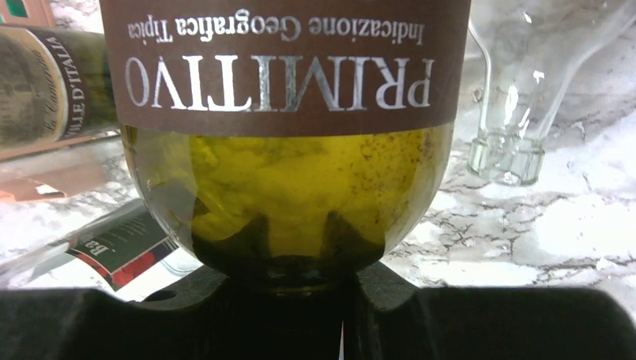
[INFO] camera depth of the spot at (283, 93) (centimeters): 6.3
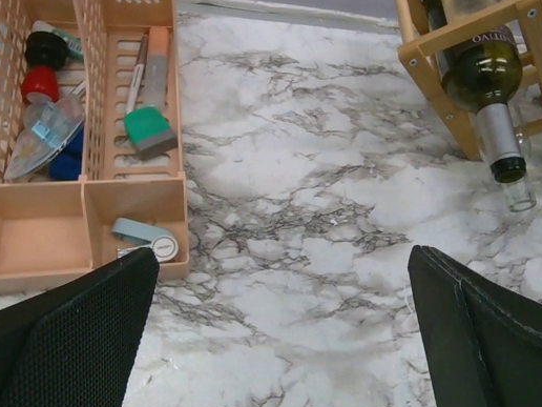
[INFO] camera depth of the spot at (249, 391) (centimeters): 41.6
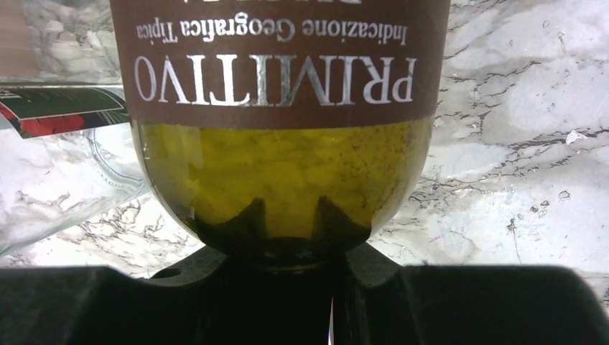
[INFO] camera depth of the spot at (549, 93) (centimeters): 18.6
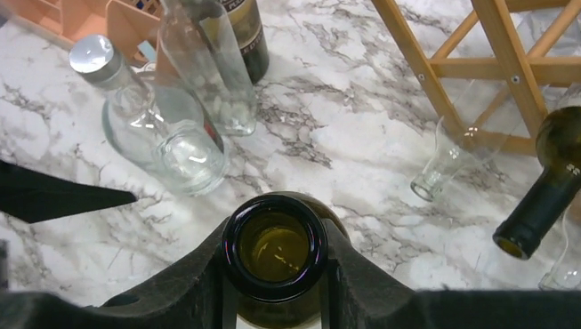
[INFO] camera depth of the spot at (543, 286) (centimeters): 40.5
